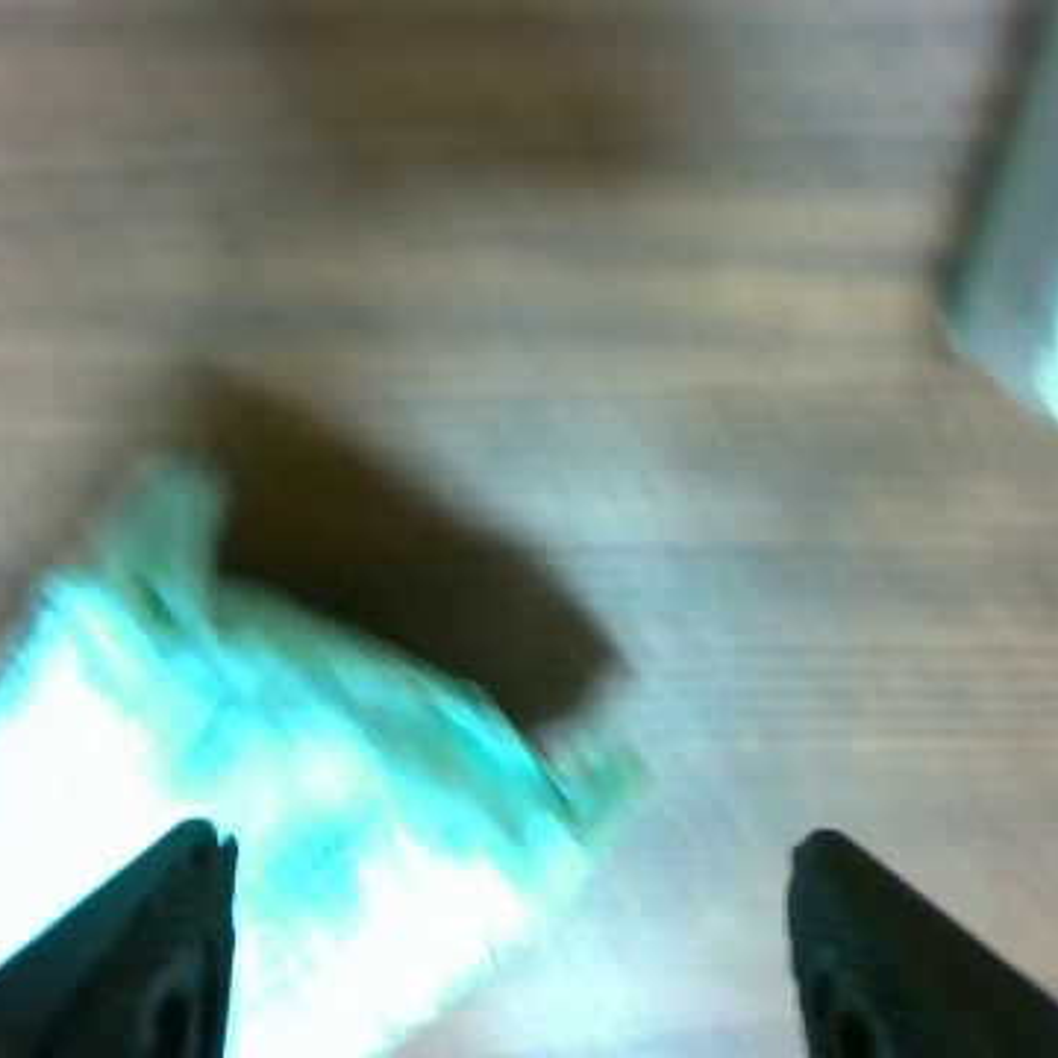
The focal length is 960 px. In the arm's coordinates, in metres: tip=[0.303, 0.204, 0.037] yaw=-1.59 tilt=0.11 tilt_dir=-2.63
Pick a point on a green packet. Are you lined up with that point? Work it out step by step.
Green packet: pixel (433, 839)
Spot straight below the gripper: (521, 623)
Error right in the image ≈ -0.012 m
Error up in the image ≈ -0.013 m
Image right, in the arm's axes = (cos(yaw), sin(yaw)) = (cos(-1.59), sin(-1.59)) = (-0.019, -1.000)
Image up, in the arm's axes = (-sin(yaw), cos(yaw)) = (1.000, -0.019)
Move = error right × image right + error up × image up = -0.012 × (-0.019, -1.000) + (-0.013) × (1.000, -0.019) = (-0.013, 0.012) m
Goal = tip + move = (0.303, 0.204) + (-0.013, 0.012) = (0.290, 0.216) m
Length of the move = √((-0.013)² + 0.012²) = 0.018 m
Lined up (within 0.02 m)? 0.018 < 0.02, so yes
